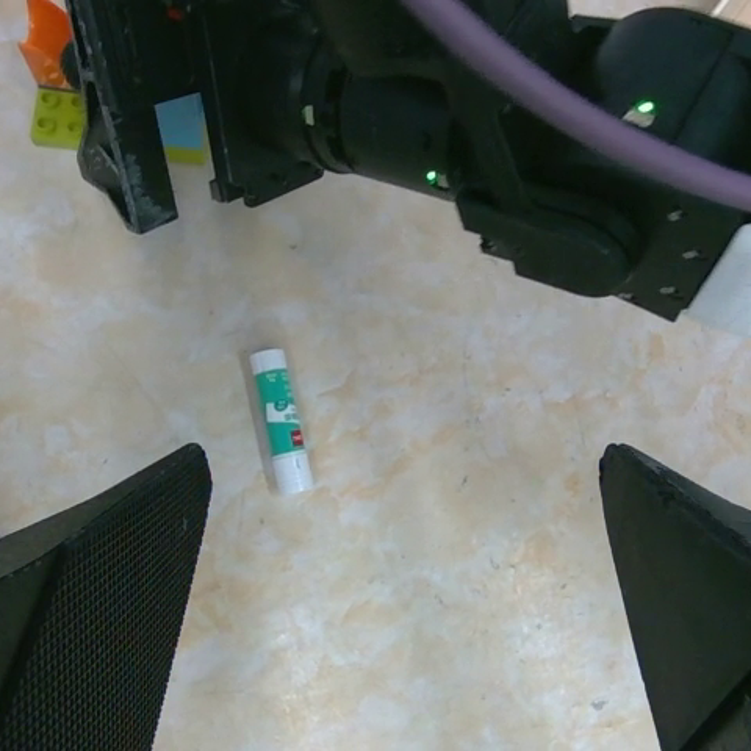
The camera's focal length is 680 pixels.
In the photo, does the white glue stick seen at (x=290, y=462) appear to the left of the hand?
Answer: Yes.
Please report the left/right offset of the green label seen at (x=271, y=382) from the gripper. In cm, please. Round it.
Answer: 8 to the left
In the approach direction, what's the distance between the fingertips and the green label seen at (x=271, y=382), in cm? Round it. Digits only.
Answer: 16
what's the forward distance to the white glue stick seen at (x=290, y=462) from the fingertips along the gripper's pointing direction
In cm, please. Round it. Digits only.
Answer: 12
